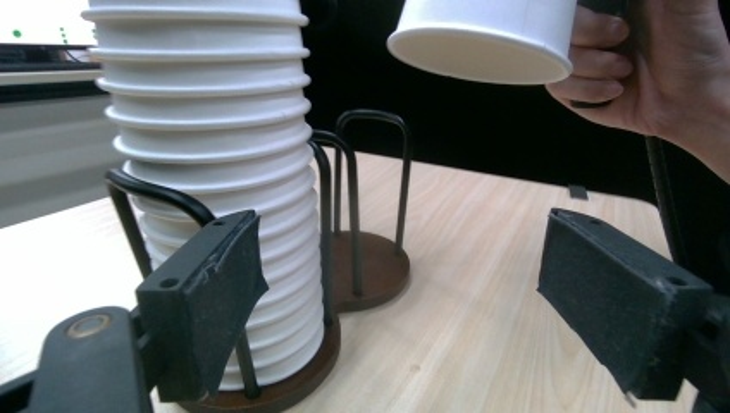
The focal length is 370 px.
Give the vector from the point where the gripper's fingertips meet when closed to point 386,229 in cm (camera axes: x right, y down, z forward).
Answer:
(1.3, 1.8, 27.8)

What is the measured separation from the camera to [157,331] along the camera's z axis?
6.5 cm

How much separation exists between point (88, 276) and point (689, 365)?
0.38 m

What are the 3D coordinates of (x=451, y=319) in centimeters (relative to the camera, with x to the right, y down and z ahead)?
(6.2, 8.0, 26.3)

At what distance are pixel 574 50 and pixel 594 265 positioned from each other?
7.66 inches

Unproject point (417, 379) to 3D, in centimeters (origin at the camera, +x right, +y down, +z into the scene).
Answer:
(3.1, 10.1, 21.6)

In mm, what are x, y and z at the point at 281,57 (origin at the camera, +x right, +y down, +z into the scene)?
(-32, -58, 146)

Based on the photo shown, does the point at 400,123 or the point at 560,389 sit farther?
the point at 400,123

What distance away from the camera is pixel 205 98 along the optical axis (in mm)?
135

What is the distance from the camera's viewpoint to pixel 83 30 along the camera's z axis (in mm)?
1402

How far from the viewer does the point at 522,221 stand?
409mm

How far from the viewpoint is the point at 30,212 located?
3.890 ft

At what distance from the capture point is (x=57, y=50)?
135.1 cm

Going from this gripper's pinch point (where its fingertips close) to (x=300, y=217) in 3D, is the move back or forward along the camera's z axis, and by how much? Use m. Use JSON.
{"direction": "forward", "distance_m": 0.065}

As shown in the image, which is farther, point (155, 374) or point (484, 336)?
point (484, 336)

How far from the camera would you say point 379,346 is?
0.783ft

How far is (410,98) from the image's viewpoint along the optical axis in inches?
40.49

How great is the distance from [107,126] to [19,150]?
0.821 ft

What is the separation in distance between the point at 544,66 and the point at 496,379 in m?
0.17

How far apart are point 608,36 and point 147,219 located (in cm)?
25.9

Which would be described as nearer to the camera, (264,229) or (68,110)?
(264,229)

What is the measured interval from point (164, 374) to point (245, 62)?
0.11 m

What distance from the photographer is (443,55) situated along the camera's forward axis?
175mm

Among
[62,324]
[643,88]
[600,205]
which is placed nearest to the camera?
[62,324]

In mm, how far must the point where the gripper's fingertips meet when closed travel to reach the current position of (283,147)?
70

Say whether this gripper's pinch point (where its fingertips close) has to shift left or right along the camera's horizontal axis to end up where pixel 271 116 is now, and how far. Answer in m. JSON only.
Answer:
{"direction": "left", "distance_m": 0.047}

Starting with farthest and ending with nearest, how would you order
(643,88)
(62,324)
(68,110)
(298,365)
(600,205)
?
(68,110) > (600,205) > (643,88) > (298,365) > (62,324)
